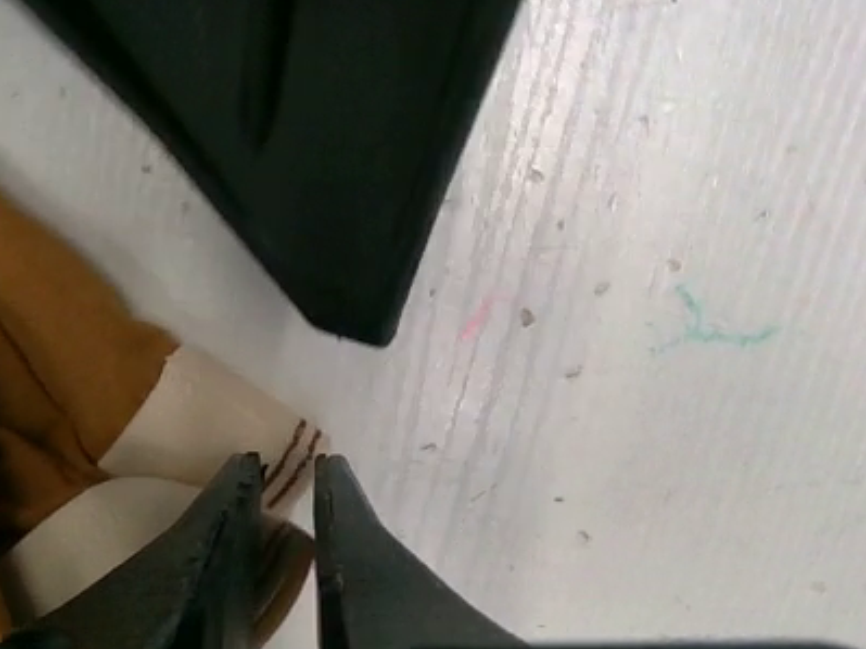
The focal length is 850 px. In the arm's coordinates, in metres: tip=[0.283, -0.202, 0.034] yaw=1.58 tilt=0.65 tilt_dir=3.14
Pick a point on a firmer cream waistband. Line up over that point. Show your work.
Firmer cream waistband: pixel (198, 426)
Spot straight below the gripper: (292, 452)
Offset right in the picture ≈ -0.017 m
Offset up in the picture ≈ 0.006 m
Picture right, in the arm's axes = (cos(yaw), sin(yaw)) = (cos(1.58), sin(1.58)) = (-0.009, 1.000)
Picture up, in the arm's axes = (-sin(yaw), cos(yaw)) = (-1.000, -0.009)
Move = offset right × picture right + offset up × picture up = -0.017 × (-0.009, 1.000) + 0.006 × (-1.000, -0.009) = (-0.006, -0.017) m
New position = tip + move = (0.283, -0.202) + (-0.006, -0.017) = (0.277, -0.219) m
Length of the move = √((-0.006)² + (-0.017)²) = 0.018 m
Lined up to begin with (within 0.02 m)? 0.018 < 0.02, so yes
